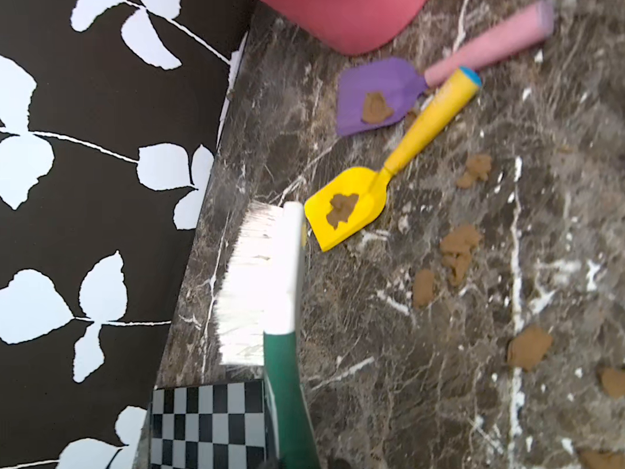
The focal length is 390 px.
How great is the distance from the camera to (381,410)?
0.35 m

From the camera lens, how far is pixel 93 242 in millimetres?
560

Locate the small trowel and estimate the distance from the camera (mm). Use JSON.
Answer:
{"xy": [374, 96], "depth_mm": 412}

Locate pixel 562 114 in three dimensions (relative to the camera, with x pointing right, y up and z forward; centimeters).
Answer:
(18.5, 8.3, 30.3)

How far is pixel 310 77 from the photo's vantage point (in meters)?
0.51

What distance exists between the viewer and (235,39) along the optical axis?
669 millimetres

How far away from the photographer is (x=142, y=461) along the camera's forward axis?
59.9cm

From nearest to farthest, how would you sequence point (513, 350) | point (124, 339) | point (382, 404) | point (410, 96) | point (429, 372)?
point (513, 350) < point (429, 372) < point (382, 404) < point (410, 96) < point (124, 339)

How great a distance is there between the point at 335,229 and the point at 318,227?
0.071 ft

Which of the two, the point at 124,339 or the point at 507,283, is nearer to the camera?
the point at 507,283

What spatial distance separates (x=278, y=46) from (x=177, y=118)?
0.19 m

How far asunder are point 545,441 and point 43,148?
613 mm

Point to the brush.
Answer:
(260, 282)

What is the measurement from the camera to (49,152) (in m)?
0.51

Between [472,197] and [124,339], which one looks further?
[124,339]

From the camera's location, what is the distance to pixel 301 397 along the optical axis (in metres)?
0.10

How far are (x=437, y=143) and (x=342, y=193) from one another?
10.3cm

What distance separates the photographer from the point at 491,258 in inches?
12.37

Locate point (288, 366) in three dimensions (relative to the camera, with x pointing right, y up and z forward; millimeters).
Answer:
(-7, -35, 107)

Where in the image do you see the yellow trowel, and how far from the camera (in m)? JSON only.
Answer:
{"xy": [351, 210], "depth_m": 0.405}
